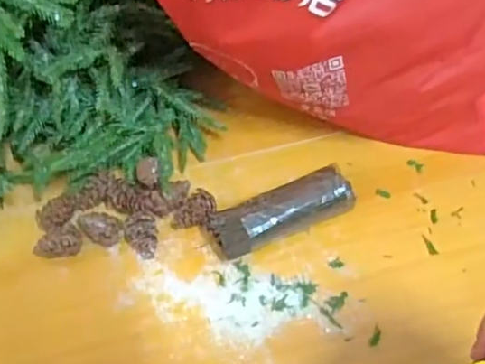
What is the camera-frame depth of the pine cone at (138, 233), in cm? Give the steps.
Edges: (142, 213), (142, 257)
Physical size across the line of sight ≈ 3.3 cm
Size in the image = 257 - 213 = 44 px
Focal length ≈ 580 px
Distance = focal length × physical size / size in the image = 580 × 3.3 / 44 = 43.5 cm
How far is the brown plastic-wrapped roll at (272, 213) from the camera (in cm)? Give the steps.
Edges: (213, 242), (349, 182)
Physical size across the line of sight ≈ 11.1 cm
Size in the image = √((349 - 213)² + (242 - 182)²) = 149 px
Distance = focal length × physical size / size in the image = 580 × 11.1 / 149 = 43.2 cm
